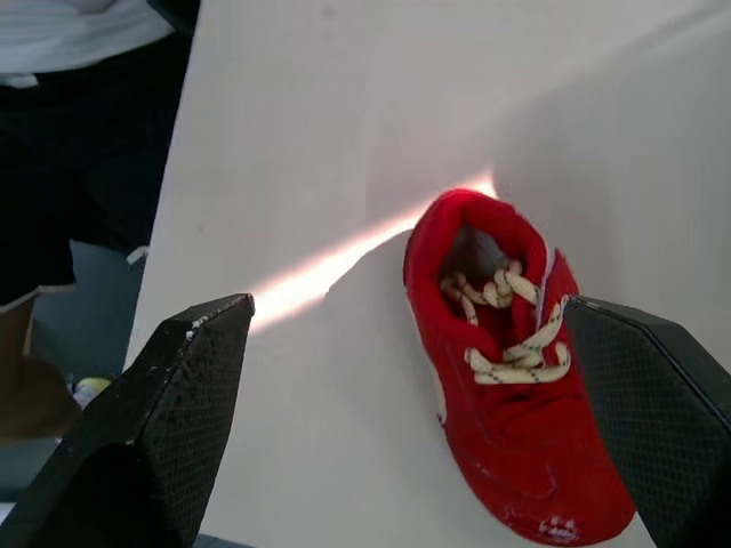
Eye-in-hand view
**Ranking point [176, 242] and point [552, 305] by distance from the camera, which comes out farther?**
point [176, 242]

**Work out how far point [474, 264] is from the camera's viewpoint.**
~180 mm

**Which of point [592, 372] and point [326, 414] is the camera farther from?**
point [326, 414]

